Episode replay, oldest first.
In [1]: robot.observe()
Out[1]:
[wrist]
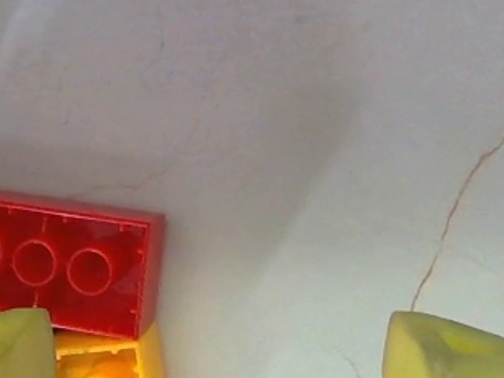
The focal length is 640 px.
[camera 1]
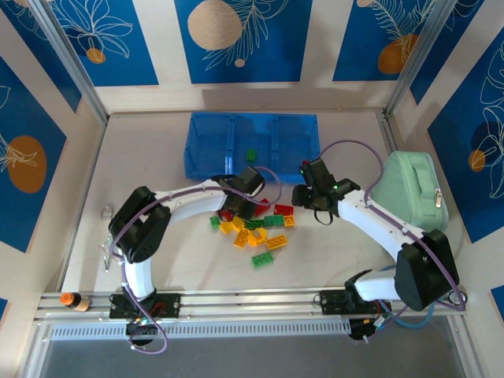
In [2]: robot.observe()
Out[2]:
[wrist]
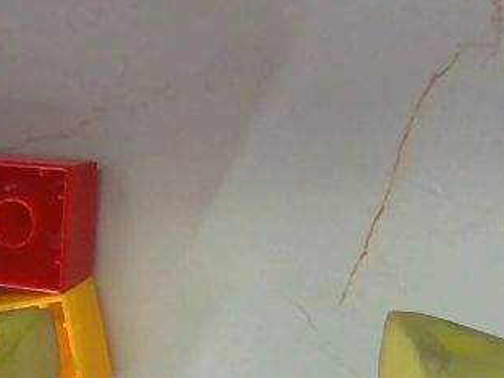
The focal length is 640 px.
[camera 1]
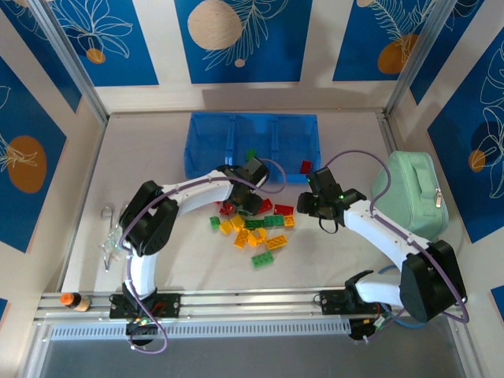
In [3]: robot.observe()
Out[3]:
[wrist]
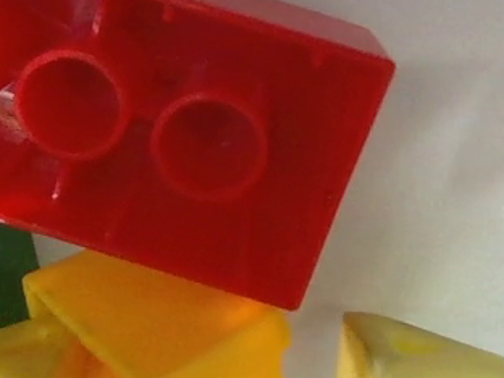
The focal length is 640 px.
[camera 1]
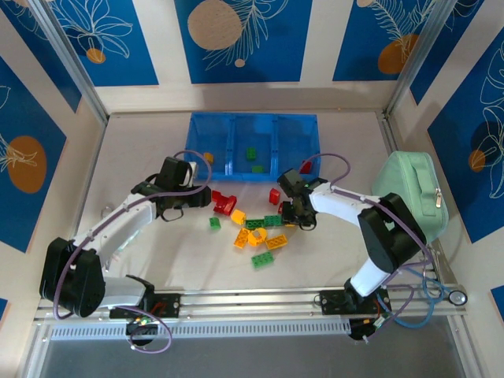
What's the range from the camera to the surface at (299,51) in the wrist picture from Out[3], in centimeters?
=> 7.5
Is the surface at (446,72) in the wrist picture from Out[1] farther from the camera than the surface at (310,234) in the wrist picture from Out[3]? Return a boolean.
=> true
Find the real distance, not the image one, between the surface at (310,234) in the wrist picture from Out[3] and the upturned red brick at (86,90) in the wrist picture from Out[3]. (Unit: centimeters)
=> 3.1
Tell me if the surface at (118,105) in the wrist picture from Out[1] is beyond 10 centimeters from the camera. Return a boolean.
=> true
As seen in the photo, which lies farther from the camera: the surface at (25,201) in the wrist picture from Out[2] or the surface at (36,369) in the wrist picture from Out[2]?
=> surface at (25,201) in the wrist picture from Out[2]
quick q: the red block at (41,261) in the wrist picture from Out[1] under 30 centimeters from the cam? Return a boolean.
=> true
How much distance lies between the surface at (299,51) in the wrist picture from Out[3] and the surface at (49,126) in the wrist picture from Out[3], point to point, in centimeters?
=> 3.0
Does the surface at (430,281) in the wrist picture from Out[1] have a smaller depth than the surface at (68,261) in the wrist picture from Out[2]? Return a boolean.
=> false
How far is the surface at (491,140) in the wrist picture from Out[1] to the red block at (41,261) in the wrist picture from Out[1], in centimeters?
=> 12.9
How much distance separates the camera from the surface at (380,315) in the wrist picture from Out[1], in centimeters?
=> 18.8
